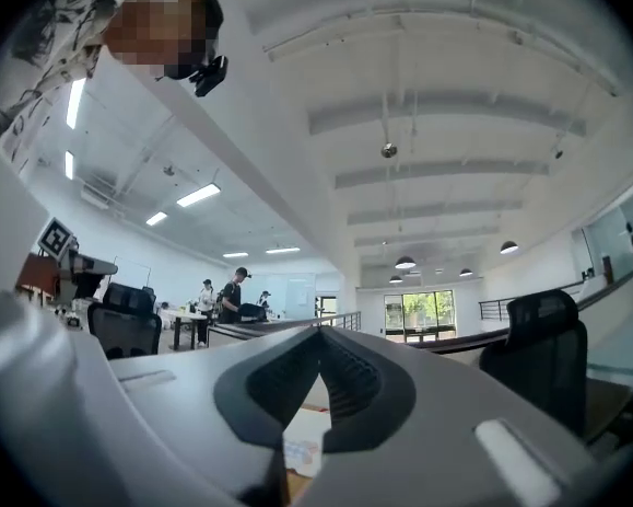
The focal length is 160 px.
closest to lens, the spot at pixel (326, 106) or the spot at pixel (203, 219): the spot at pixel (326, 106)
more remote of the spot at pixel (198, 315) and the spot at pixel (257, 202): the spot at pixel (257, 202)
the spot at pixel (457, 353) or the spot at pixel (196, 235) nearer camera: the spot at pixel (457, 353)
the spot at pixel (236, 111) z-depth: 0.93 metres
